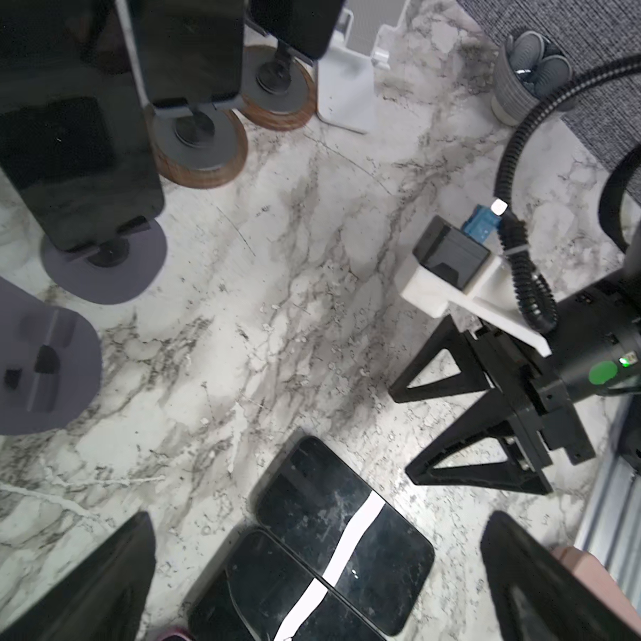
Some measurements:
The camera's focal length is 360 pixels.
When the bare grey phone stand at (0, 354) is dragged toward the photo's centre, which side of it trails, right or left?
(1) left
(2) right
1
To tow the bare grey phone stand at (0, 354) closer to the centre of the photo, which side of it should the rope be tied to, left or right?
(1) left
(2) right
2
